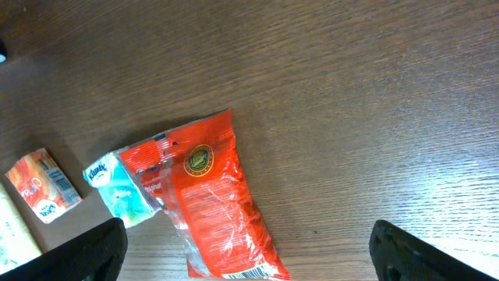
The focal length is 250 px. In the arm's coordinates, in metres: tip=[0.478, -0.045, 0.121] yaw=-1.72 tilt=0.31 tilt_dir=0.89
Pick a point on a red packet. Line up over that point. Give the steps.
Red packet: pixel (207, 207)
Spot straight below the gripper: (288, 141)
Error right in the picture ≈ -0.060 m
Error up in the picture ≈ -0.051 m
Picture right, in the arm's axes = (cos(yaw), sin(yaw)) = (cos(-1.72), sin(-1.72)) = (-0.149, -0.989)
Picture up, in the arm's axes = (-sin(yaw), cos(yaw)) = (0.989, -0.149)
Move = error right · picture right + error up · picture up = -0.060 · (-0.149, -0.989) + (-0.051) · (0.989, -0.149) = (-0.041, 0.067) m
Goal = tip + move = (0.478, -0.045) + (-0.041, 0.067) = (0.437, 0.022) m
Distance to move = √((-0.041)² + 0.067²) = 0.079 m
Lined up already (within 0.02 m)? 0.079 ≥ 0.02, so no
